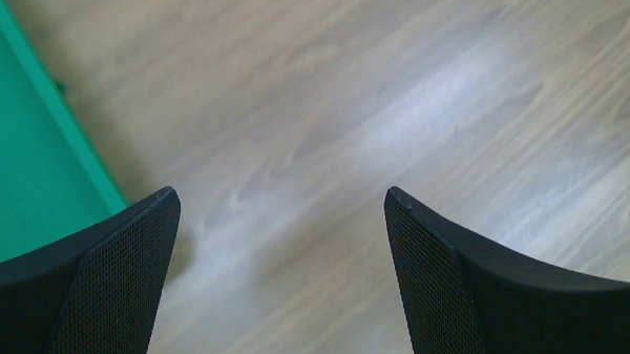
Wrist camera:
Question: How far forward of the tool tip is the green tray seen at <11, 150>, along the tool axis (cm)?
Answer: 13.9cm

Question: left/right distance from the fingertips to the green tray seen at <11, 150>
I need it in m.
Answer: 0.239m left

